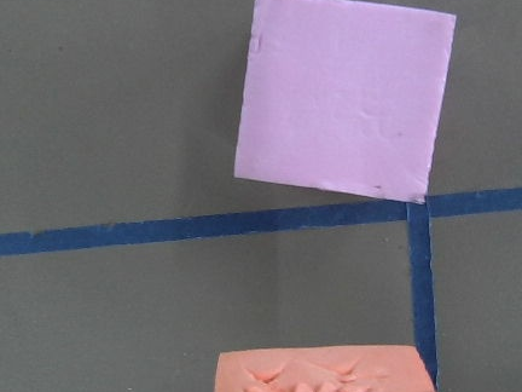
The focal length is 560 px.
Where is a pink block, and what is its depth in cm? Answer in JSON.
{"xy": [344, 84], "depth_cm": 17.4}
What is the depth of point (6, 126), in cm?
23.3
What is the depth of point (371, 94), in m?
0.17
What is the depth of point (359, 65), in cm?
17.3
